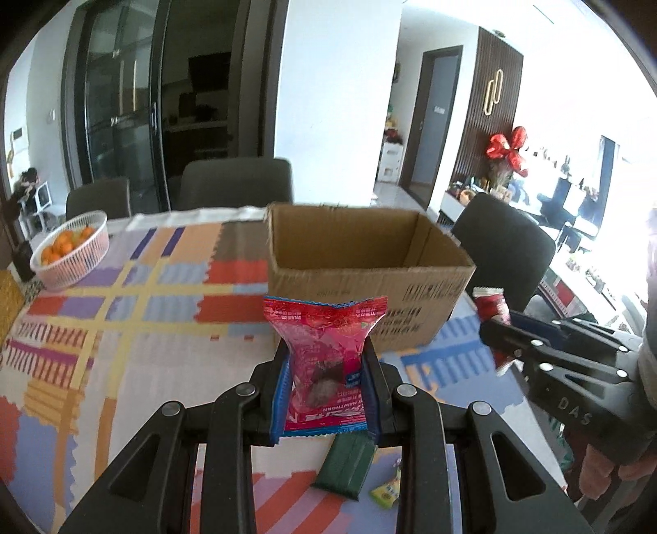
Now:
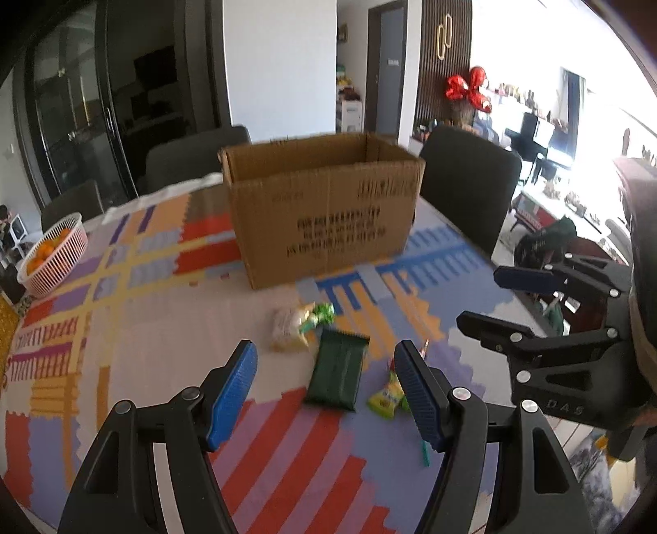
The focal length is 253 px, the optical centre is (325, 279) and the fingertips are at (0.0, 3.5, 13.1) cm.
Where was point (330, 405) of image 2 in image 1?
[336, 491]
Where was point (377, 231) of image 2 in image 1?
[412, 327]
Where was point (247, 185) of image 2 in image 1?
[294, 275]
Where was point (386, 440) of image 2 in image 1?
[379, 526]
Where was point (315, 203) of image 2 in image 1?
[360, 299]
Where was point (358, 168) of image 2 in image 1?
[411, 271]
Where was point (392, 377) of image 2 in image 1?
[398, 474]
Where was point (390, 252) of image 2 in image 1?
[418, 344]
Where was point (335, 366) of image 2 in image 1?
[348, 457]
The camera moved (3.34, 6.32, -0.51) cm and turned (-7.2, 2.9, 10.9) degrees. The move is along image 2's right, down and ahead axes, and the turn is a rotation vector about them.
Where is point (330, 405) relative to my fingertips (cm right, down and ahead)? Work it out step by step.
Same point in image 1: (336, 491)
Lens distortion: too large to triangulate
Estimated depth ≈ 21.4 cm
Right of the camera ≈ 0.5 cm
Down from the camera ≈ 11.7 cm
From the fingertips = (right, down, depth) − fingertips = (0.5, 11.7, 21.4) − (0.0, 3.5, 13.1) = (0.5, 8.2, 8.3) cm
Is that point where the fingertips would close? no
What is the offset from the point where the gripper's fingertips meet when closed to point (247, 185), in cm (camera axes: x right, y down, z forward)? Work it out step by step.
Same point in image 1: (294, 275)
Lens distortion: too large to triangulate
Estimated depth ≈ 21.6 cm
Right of the camera ≈ -7.3 cm
Down from the camera ≈ -8.7 cm
From the fingertips = (right, down, depth) − fingertips = (-7.3, -8.7, 21.6) − (0.0, 3.5, 13.1) = (-7.3, -12.2, 8.5) cm
Is that point where the fingertips would close? no
